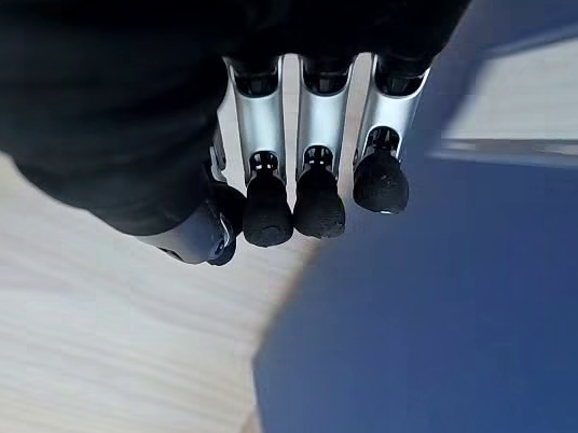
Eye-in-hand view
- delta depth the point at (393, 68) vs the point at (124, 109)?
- Roughly 67 mm farther from the camera.
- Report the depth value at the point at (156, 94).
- About 50 mm from the camera.
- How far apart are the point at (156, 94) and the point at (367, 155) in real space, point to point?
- That's roughly 94 mm.
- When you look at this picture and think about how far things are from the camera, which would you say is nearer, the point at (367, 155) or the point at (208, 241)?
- That's the point at (208, 241).
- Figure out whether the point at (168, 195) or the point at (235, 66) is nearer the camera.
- Going with the point at (168, 195).
